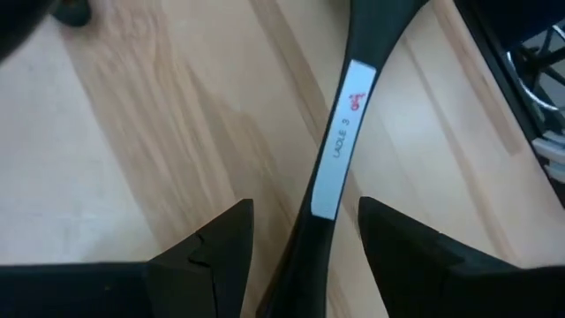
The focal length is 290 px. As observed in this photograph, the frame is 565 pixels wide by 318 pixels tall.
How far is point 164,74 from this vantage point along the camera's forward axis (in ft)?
0.448

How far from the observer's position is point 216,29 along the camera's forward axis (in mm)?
149

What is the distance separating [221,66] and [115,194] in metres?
0.078

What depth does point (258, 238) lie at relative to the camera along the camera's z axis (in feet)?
0.434

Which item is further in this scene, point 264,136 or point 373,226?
point 264,136

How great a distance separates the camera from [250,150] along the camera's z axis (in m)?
0.140

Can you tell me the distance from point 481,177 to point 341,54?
0.115 metres

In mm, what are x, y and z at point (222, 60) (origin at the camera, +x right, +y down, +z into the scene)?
(-32, -52, 146)

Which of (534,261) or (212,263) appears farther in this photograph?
(534,261)

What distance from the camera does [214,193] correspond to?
0.131m

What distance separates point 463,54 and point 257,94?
0.487ft

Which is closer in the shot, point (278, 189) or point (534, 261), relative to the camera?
point (278, 189)

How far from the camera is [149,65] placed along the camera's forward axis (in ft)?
0.445

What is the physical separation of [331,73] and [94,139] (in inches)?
4.81

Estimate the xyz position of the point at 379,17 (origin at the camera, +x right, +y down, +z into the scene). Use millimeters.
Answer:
(41, -63, 124)

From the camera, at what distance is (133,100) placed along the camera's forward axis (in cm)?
13.1

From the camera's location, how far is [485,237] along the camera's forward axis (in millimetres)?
167

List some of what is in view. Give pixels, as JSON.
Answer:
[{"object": "white label", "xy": [340, 146]}]
